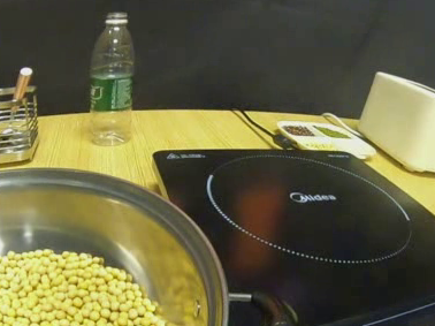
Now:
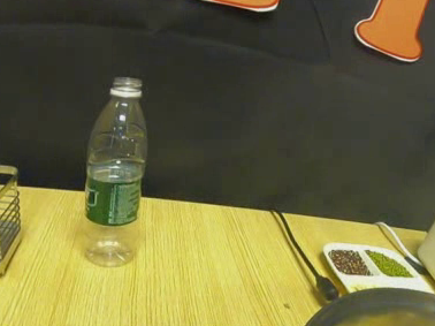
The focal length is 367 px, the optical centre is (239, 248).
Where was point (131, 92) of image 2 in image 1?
[120, 20]
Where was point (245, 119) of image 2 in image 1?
[200, 45]
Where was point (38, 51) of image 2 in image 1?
[27, 13]
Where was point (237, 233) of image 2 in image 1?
[207, 122]
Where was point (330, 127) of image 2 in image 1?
[269, 44]
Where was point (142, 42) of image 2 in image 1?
out of view
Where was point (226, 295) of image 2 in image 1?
hidden
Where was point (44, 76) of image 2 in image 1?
[33, 32]
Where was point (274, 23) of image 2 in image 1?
out of view
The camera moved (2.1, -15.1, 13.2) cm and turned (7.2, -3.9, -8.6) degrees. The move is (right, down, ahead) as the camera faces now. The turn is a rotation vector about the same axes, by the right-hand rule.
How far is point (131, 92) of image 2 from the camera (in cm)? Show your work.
Same point in image 1: (120, 20)
Lens distortion: too large to triangulate
Estimated depth ≈ 32.8 cm
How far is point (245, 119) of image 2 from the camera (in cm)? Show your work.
Same point in image 1: (200, 45)
Lens distortion: too large to triangulate
Estimated depth ≈ 57.1 cm
